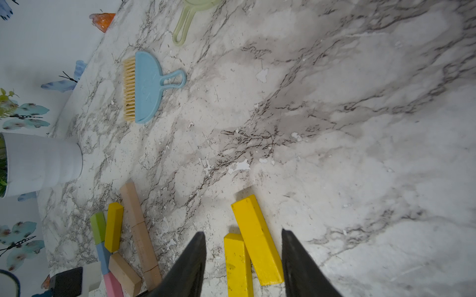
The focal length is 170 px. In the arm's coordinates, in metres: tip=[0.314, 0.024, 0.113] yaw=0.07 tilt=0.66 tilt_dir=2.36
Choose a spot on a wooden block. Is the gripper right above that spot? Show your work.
Wooden block: pixel (134, 214)
Going straight down, the gripper lands at: (283, 196)
Error right in the image: about -0.266 m
Error up in the image: about -0.064 m
Image right, in the arm's axes = (cos(yaw), sin(yaw)) = (cos(0.07), sin(0.07)) = (0.998, 0.070)
Image up, in the arm's axes = (-sin(yaw), cos(yaw)) = (-0.070, 0.998)
Move = error right * image right + error up * image up = -0.266 * (0.998, 0.070) + (-0.064) * (-0.070, 0.998) = (-0.261, -0.082) m
New position = tip + move = (0.314, 0.024) + (-0.261, -0.082) = (0.053, -0.058) m
Length of the move = sqrt((-0.261)^2 + (-0.082)^2) = 0.274 m
Lined up (within 0.02 m)? 0.274 >= 0.02, so no
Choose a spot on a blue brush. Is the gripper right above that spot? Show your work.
Blue brush: pixel (144, 79)
Going straight down, the gripper lands at: (283, 196)
Error right in the image: about -0.245 m
Error up in the image: about 0.166 m
Image right, in the arm's axes = (cos(yaw), sin(yaw)) = (cos(0.07), sin(0.07)) = (0.998, 0.070)
Image up, in the arm's axes = (-sin(yaw), cos(yaw)) = (-0.070, 0.998)
Move = error right * image right + error up * image up = -0.245 * (0.998, 0.070) + 0.166 * (-0.070, 0.998) = (-0.256, 0.149) m
New position = tip + move = (0.314, 0.024) + (-0.256, 0.149) = (0.058, 0.173) m
Length of the move = sqrt((-0.256)^2 + 0.149^2) = 0.296 m
Lined up (within 0.02 m)? 0.296 >= 0.02, so no
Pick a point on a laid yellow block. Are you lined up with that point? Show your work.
Laid yellow block: pixel (116, 209)
Going straight down, the gripper lands at: (283, 196)
Error right in the image: about -0.328 m
Error up in the image: about -0.065 m
Image right, in the arm's axes = (cos(yaw), sin(yaw)) = (cos(0.07), sin(0.07)) = (0.998, 0.070)
Image up, in the arm's axes = (-sin(yaw), cos(yaw)) = (-0.070, 0.998)
Move = error right * image right + error up * image up = -0.328 * (0.998, 0.070) + (-0.065) * (-0.070, 0.998) = (-0.323, -0.088) m
New position = tip + move = (0.314, 0.024) + (-0.323, -0.088) = (-0.009, -0.064) m
Length of the move = sqrt((-0.323)^2 + (-0.088)^2) = 0.335 m
Lined up (within 0.02 m)? 0.335 >= 0.02, so no
